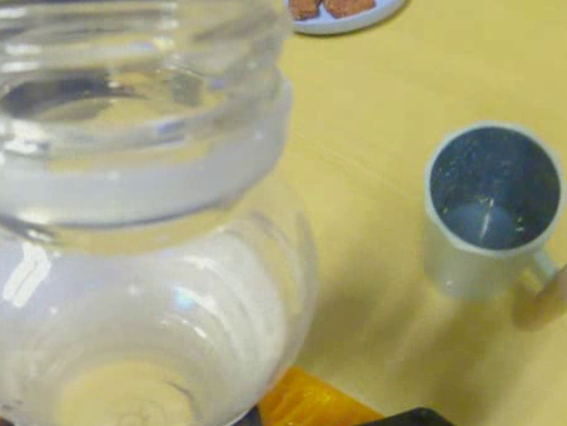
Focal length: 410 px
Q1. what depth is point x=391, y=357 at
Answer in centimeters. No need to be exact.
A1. 26 cm

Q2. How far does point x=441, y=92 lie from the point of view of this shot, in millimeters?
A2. 343 mm

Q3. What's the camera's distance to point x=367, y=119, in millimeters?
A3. 363 mm

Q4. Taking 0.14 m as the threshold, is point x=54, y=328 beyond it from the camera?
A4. Nope

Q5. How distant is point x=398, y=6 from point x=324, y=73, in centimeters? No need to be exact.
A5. 13 cm

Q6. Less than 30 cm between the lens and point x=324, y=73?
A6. Nope

